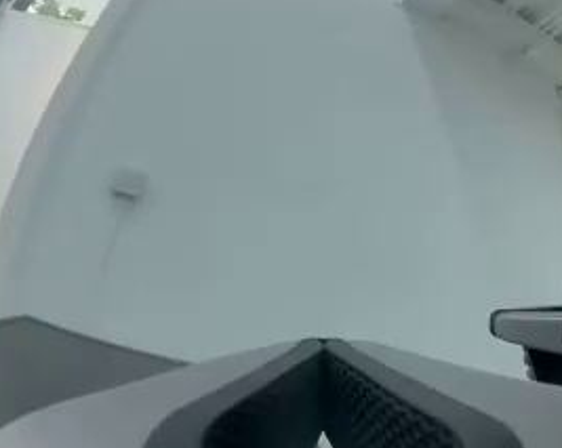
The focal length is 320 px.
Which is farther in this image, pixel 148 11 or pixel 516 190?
pixel 516 190

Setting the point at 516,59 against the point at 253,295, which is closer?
the point at 253,295

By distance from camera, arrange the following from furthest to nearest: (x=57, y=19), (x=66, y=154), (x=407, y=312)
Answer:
(x=57, y=19)
(x=407, y=312)
(x=66, y=154)

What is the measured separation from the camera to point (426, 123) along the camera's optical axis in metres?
1.06

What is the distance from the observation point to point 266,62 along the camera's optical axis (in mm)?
978

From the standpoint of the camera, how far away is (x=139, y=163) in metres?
0.91

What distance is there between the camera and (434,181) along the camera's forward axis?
1.05m

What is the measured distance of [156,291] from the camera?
35.84 inches

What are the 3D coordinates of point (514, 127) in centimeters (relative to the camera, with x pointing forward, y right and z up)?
(112.7, 101.5, 40.3)

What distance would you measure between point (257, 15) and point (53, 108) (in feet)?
2.44

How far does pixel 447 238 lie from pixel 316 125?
616 mm

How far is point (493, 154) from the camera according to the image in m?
1.10

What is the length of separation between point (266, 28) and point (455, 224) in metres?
0.98

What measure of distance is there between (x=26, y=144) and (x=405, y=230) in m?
1.51

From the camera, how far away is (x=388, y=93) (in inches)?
40.80

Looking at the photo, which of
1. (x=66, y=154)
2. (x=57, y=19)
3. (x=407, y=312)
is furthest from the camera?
(x=57, y=19)

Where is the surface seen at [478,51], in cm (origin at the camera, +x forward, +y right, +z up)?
(111.6, 86.9, 75.4)

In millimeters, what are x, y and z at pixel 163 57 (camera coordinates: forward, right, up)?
(932, -396, 528)

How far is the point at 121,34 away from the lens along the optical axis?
35.95 inches

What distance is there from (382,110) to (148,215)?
2.747 feet

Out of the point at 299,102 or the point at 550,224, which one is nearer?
the point at 299,102

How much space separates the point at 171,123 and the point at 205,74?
19.3 cm

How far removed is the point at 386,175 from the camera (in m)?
1.02
